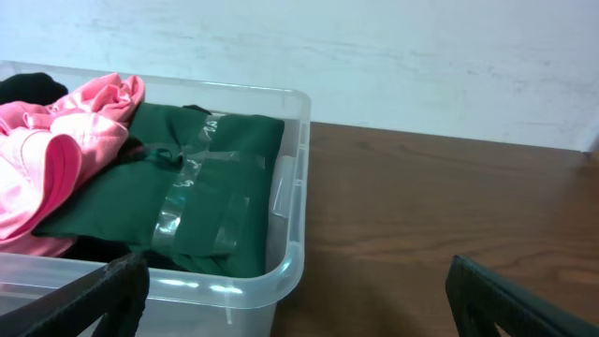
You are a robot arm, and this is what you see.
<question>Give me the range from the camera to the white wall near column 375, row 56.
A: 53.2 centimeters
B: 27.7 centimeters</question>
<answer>A</answer>
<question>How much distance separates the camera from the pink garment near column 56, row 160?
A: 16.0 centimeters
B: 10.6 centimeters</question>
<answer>A</answer>
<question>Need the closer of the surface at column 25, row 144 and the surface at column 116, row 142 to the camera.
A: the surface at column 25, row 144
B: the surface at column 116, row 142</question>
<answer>A</answer>
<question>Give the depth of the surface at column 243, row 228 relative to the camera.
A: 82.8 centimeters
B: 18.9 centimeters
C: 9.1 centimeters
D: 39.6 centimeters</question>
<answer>B</answer>
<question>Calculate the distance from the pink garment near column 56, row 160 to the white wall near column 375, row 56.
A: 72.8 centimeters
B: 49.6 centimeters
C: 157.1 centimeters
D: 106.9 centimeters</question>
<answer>B</answer>
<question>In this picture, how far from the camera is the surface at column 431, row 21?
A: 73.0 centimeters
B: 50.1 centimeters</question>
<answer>B</answer>
